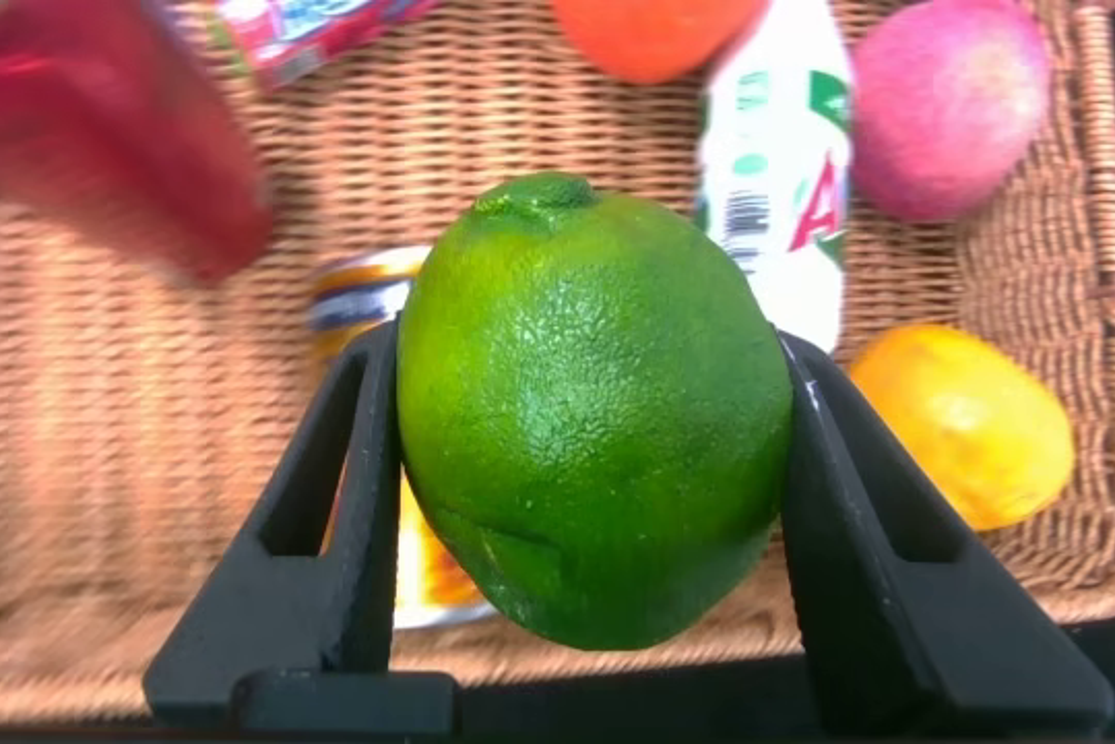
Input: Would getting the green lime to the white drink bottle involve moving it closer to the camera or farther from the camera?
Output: farther
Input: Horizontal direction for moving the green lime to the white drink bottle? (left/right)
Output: right
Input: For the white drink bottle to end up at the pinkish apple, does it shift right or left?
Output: right
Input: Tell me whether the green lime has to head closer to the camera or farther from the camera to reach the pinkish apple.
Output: farther
